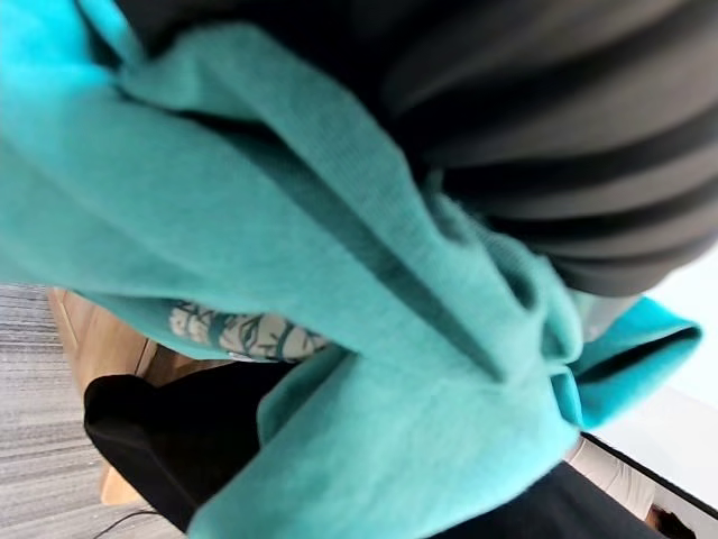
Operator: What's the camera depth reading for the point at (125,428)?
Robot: Around 20.7 centimetres.
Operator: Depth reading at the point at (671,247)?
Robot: Maybe 7.3 centimetres.
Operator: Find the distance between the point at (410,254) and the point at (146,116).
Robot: ~5.7 centimetres
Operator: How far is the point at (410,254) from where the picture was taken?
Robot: It's about 6.7 centimetres away.
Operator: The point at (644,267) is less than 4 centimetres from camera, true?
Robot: No
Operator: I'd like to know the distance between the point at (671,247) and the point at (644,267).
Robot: It's about 0.7 centimetres.
